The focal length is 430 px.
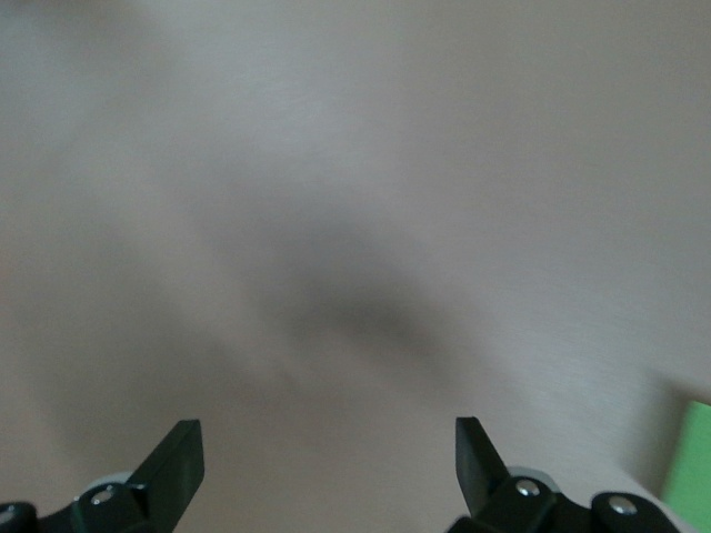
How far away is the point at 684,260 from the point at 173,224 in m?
0.34

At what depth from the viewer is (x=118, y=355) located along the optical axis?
0.33m

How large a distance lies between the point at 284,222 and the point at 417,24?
0.17 m

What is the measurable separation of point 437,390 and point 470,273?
2.99 inches

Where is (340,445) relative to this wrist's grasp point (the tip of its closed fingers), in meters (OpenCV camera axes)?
(-0.001, 0.055, 0.113)

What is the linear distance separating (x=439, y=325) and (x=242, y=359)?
0.14 metres

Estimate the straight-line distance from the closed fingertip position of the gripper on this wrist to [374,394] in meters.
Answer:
0.12

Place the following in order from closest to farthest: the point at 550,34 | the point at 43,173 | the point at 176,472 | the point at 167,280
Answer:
the point at 176,472 < the point at 550,34 < the point at 167,280 < the point at 43,173

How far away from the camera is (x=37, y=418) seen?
0.34 metres

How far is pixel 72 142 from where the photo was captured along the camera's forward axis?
367mm

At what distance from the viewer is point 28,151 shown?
0.38 m

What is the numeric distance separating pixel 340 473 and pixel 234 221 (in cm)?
18.9

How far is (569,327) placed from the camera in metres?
0.25

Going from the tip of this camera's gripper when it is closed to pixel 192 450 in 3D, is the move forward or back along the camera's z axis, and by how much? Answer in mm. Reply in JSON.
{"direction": "back", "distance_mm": 24}

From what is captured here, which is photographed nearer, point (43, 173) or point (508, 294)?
point (508, 294)

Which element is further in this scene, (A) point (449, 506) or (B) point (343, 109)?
(B) point (343, 109)

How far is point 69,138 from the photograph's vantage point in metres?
0.37

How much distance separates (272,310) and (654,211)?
0.25m

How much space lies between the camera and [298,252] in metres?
0.30

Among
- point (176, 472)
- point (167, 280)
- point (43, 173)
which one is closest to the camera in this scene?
point (176, 472)

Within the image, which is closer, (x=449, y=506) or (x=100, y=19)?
(x=449, y=506)

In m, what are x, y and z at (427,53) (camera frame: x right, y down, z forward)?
(0.048, -0.151, 0.300)

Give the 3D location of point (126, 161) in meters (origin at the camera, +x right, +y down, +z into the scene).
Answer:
(-0.190, -0.088, 0.350)

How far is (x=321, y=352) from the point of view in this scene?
0.29 m

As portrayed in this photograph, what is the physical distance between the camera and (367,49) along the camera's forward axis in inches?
12.27

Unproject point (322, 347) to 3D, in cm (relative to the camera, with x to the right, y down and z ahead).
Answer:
(-2.4, 5.3, 28.8)

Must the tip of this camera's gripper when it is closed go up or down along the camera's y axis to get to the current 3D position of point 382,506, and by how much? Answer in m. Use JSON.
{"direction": "down", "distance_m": 0.088}
